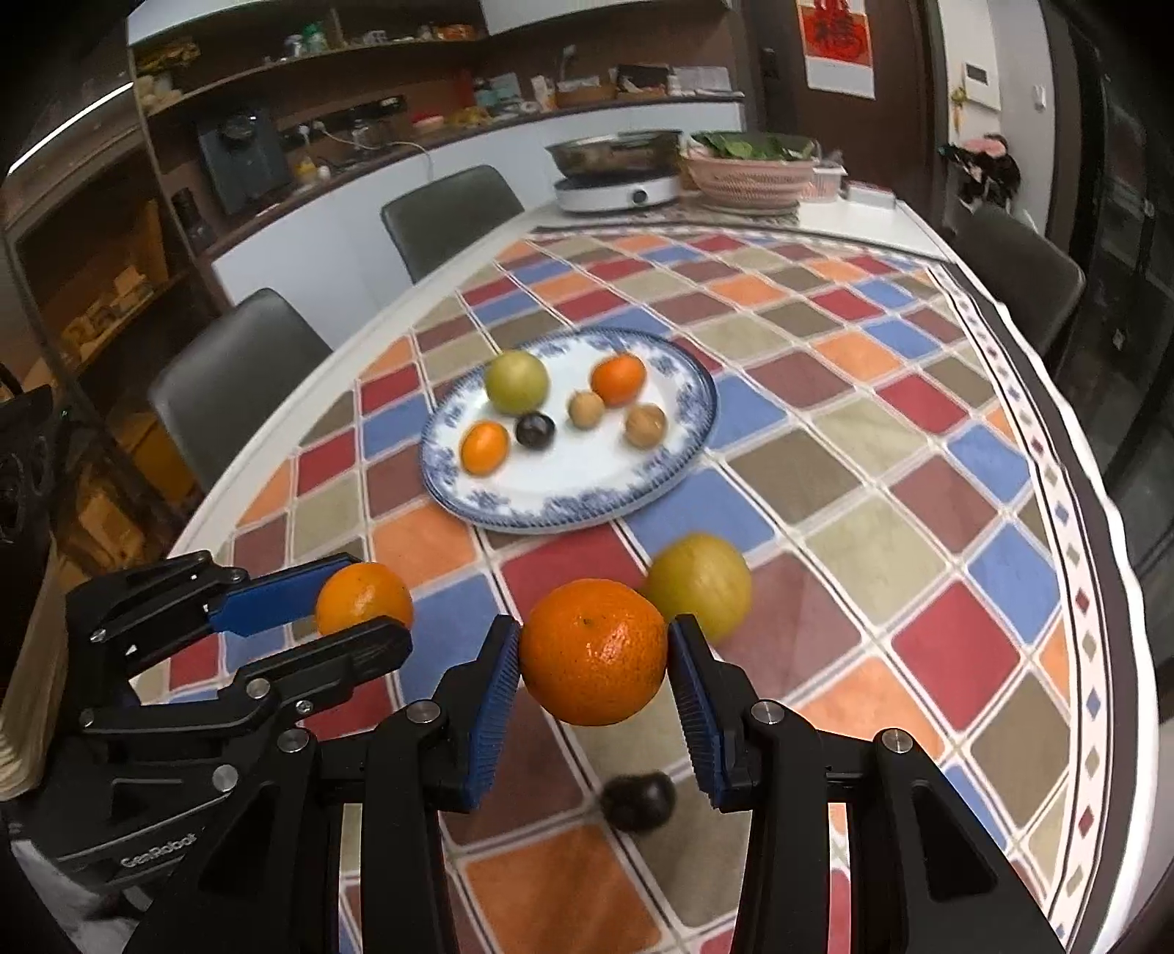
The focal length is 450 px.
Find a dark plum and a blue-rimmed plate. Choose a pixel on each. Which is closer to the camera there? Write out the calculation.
Dark plum: at (638, 800), depth ≈ 14.6 cm
Blue-rimmed plate: at (698, 433), depth ≈ 27.8 cm
Depths: 14.6 < 27.8
Closer to the camera: dark plum
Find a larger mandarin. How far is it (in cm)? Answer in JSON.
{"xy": [592, 651], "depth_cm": 10.3}
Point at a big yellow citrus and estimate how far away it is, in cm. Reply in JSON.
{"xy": [700, 585], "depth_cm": 18.2}
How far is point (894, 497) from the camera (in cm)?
23.8
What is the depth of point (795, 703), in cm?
17.9
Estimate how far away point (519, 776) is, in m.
0.179
